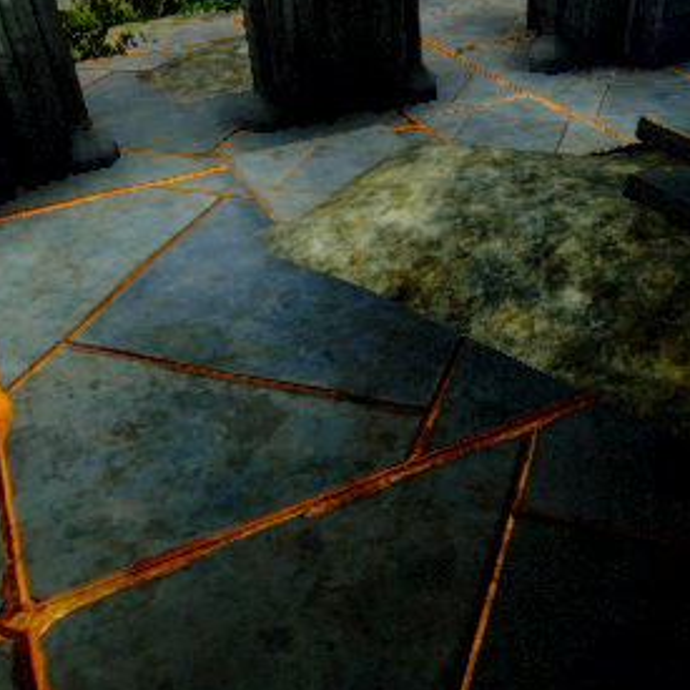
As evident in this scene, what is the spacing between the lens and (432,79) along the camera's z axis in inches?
218

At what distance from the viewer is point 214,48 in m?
6.69

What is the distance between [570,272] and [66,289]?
2.25 meters

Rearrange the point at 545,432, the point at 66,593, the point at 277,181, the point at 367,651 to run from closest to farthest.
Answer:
the point at 367,651
the point at 66,593
the point at 545,432
the point at 277,181

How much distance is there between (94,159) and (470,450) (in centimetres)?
322

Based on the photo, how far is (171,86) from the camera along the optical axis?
19.8 ft

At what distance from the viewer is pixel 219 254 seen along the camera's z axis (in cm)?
394

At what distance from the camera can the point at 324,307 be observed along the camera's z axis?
11.4 feet

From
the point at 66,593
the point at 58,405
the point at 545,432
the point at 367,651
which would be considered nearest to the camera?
the point at 367,651

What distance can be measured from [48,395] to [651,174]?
2616 mm

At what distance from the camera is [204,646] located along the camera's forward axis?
7.05 feet

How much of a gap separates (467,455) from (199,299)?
5.01 ft

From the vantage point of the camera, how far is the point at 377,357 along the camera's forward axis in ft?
10.3

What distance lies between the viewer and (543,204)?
3503 millimetres

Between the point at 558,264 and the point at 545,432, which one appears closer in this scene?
the point at 545,432

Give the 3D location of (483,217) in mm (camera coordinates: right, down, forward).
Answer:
(624, -560, 3562)

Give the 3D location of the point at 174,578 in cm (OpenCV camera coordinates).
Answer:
(-49, 69, 235)

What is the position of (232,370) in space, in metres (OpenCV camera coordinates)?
(-0.43, 0.11, 3.16)

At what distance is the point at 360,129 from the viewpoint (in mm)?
5143

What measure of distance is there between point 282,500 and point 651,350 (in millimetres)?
1436

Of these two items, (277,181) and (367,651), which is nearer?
(367,651)

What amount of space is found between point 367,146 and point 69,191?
5.69 ft
